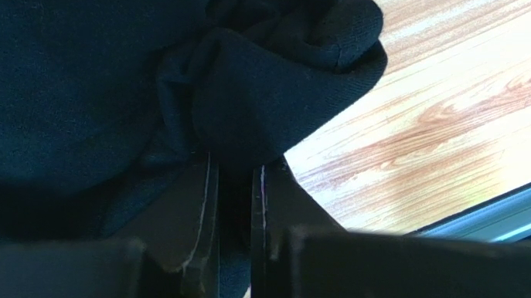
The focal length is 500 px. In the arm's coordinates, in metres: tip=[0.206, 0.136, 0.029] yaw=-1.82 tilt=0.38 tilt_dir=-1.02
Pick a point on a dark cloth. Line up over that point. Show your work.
Dark cloth: pixel (11, 43)
Spot straight below the gripper: (218, 115)
Error right in the image ≈ -0.055 m
Error up in the image ≈ 0.037 m
Image right, in the arm's axes = (cos(yaw), sin(yaw)) = (cos(-1.82), sin(-1.82)) = (-0.247, -0.969)
Image up, in the arm's axes = (-sin(yaw), cos(yaw)) = (0.969, -0.247)
Move = error right · image right + error up · image up = -0.055 · (-0.247, -0.969) + 0.037 · (0.969, -0.247) = (0.049, 0.044) m
Goal = tip + move = (0.206, 0.136) + (0.049, 0.044) = (0.255, 0.180) m
Length of the move = √(0.049² + 0.044²) = 0.066 m
Already lined up (within 0.02 m)? 0.066 ≥ 0.02, so no
